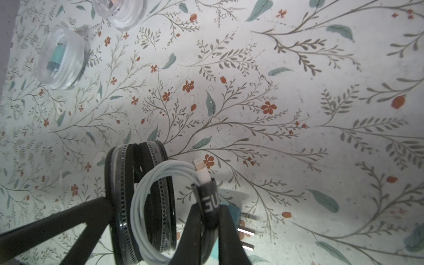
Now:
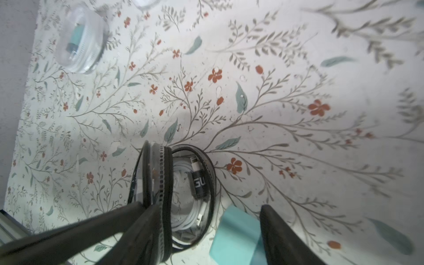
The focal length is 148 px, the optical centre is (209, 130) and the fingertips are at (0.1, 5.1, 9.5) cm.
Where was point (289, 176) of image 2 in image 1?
[251, 164]
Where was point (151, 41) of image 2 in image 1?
[131, 58]
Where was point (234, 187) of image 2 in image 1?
[209, 179]
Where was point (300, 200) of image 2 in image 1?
[260, 183]
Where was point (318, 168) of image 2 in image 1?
[271, 155]
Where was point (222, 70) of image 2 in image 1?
[194, 82]
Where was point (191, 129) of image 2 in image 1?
[170, 134]
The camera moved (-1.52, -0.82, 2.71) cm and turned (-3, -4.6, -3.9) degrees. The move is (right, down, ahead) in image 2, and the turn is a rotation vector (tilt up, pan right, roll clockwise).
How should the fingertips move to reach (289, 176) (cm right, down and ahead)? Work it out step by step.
Same point in image 1: (251, 164)
Lens distortion: small
Without the rotation = (251, 164) rotated by (3, 4.6, 3.9) degrees = (261, 160)
Shift in x = 261 - 289 = -28 px
Pixels from centre = 261 - 209 = 52 px
Depth = (focal length * move right - pixels from centre * move ahead) / shift = (148 * (-1.52) - 52 * 2.71) / (-28) = (-224.96 - 140.92) / (-28) = -365.88 / (-28) = 13.1 cm
Right of the camera: about 7.1 cm
Down from the camera: about 3.8 cm
Offset = (right, down, depth) - fingertips = (7.1, 3.8, 13.1) - (0.1, 5.1, 9.5) = (7.0, -1.3, 3.6) cm
Between the fingers? no
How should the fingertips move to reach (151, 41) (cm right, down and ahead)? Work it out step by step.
Same point in image 1: (131, 58)
Lens distortion: small
Without the rotation = (131, 58) rotated by (3, 4.6, 3.9) degrees = (149, 46)
Shift in y = 46 - 41 = 5 px, too small to triangulate
Estimated depth: about 22.0 cm
Right of the camera: about -8.7 cm
Down from the camera: about -12.2 cm
Offset = (right, down, depth) - fingertips = (-8.7, -12.2, 22.0) - (0.1, 5.1, 9.5) = (-8.8, -17.3, 12.5) cm
Between the fingers? no
